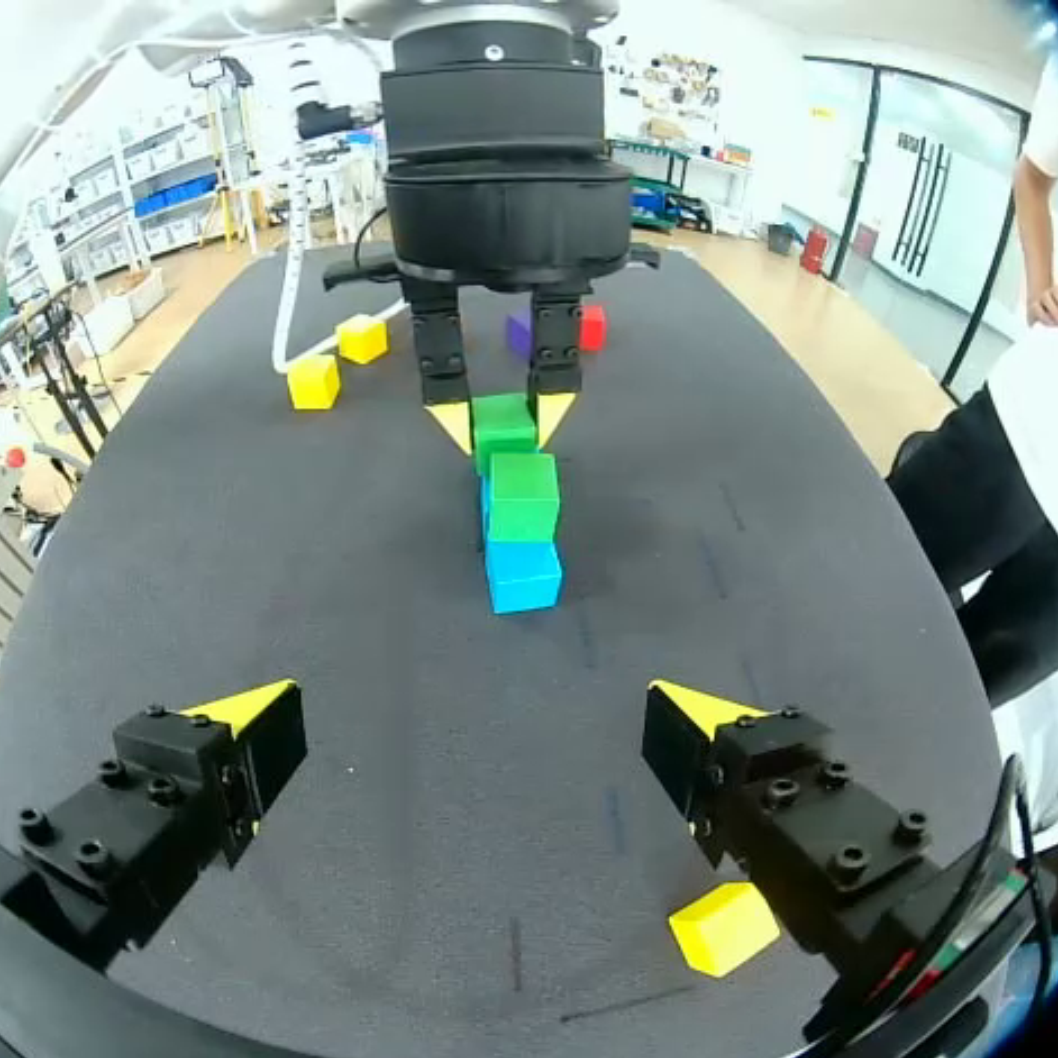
Checking the yellow cube seen at (313, 380) against the green cube seen at (524, 488), the farther from the camera turns out to be the yellow cube.
The width across the green cube seen at (524, 488) works out to 2.9 cm.
